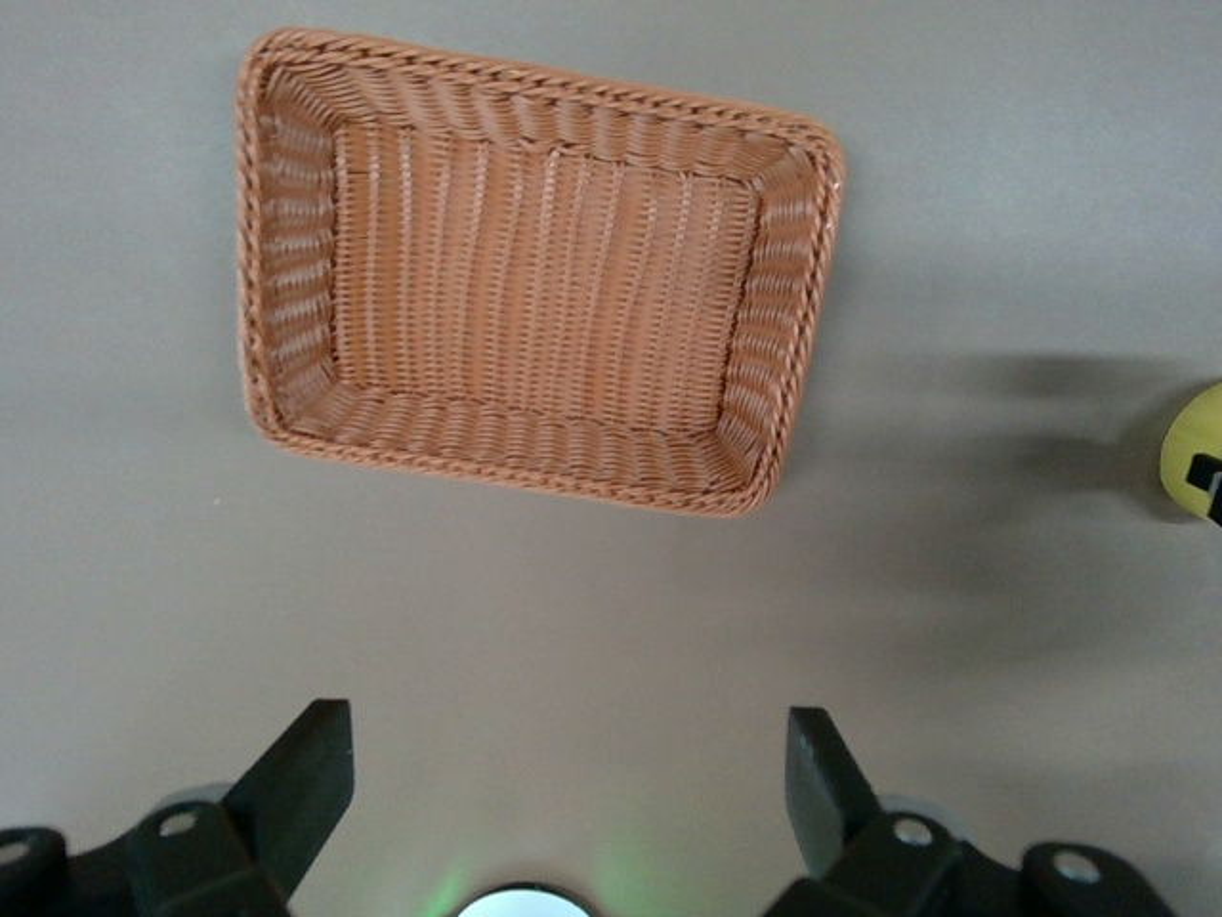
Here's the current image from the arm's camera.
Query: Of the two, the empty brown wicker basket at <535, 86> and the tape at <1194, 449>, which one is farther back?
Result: the tape
